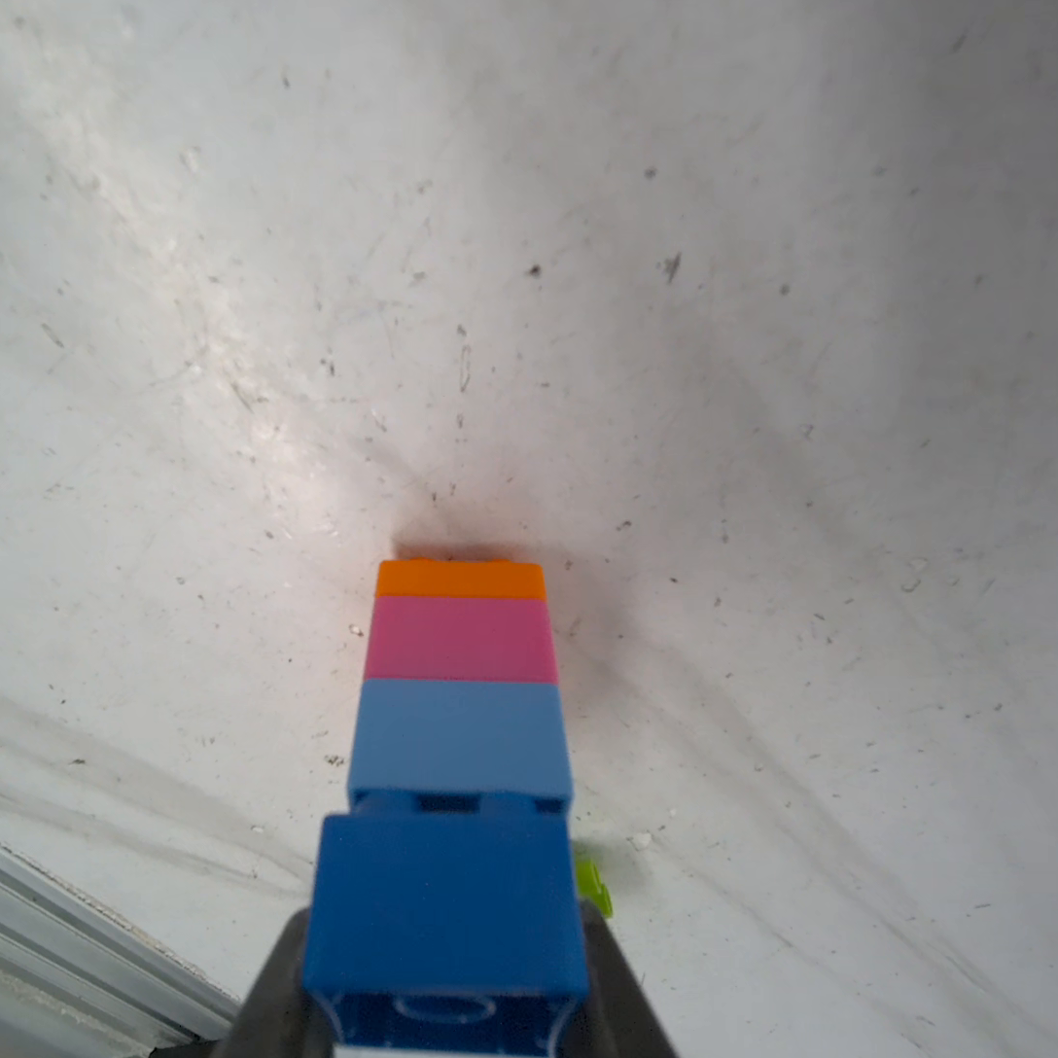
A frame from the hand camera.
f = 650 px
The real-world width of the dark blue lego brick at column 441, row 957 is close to 30 mm.
